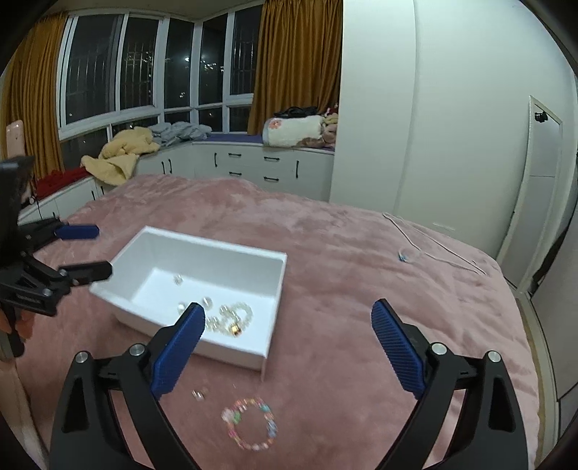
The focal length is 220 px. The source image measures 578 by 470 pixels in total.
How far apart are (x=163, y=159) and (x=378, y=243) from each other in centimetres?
183.1

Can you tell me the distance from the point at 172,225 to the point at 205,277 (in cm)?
21.4

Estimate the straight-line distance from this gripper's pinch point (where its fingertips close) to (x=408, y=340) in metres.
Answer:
0.07

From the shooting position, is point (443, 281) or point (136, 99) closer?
point (443, 281)

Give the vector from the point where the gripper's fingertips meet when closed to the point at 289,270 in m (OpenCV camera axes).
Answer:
(0.000, 0.028, 0.341)

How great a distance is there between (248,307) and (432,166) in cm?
113.6

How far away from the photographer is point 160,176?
93.9 cm

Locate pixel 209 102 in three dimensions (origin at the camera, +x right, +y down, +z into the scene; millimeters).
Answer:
(-983, -1709, 2256)

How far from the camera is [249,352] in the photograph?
0.739 ft

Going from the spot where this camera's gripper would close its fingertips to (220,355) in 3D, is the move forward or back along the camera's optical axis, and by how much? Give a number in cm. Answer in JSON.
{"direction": "forward", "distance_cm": 14.2}

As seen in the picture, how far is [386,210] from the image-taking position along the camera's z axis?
1.17 metres

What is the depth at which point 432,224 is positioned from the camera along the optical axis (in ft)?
3.62

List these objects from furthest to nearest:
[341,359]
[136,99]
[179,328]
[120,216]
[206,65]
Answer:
[206,65] → [136,99] → [120,216] → [341,359] → [179,328]

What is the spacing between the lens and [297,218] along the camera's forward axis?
2.158 ft

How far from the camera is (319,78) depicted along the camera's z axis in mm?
1569

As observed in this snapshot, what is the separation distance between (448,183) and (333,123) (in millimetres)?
872

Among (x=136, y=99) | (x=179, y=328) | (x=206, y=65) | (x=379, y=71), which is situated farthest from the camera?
(x=206, y=65)

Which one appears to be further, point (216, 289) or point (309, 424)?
point (216, 289)

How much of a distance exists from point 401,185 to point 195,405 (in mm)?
1245

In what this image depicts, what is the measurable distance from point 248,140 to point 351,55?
3.938 feet

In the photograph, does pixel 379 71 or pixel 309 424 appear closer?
pixel 309 424

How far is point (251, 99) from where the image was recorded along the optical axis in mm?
2000

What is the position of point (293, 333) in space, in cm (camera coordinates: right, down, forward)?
(0.7, 15.3, 34.5)

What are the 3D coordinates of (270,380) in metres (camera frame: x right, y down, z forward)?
(-0.026, 0.201, 0.273)

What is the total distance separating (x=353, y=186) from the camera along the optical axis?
3.866ft

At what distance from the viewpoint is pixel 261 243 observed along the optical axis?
535mm

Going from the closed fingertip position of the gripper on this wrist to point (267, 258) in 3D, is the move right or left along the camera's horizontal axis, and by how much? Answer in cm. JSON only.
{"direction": "left", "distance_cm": 3.6}
